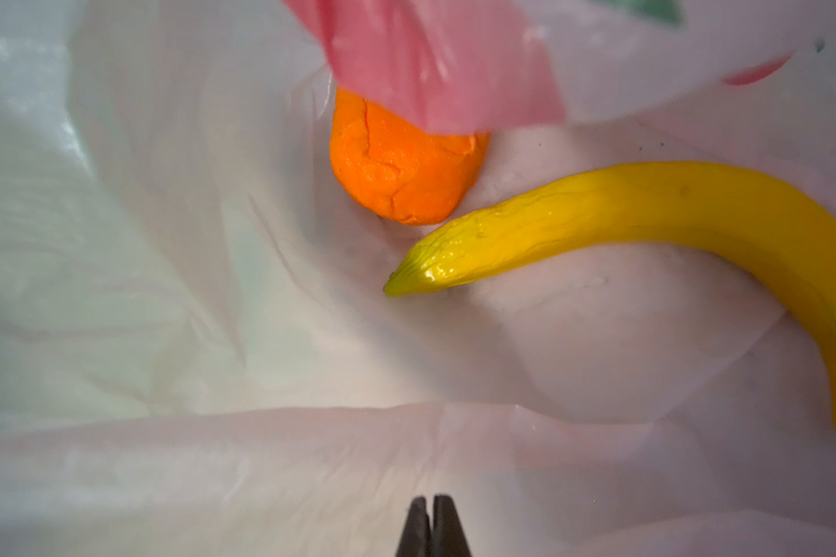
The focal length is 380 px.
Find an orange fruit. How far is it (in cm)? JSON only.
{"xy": [404, 176], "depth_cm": 15.5}
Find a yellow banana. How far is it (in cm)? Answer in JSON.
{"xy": [699, 217], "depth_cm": 15.1}
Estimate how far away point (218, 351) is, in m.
0.19
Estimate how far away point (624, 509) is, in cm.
16.0
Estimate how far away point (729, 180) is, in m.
0.15
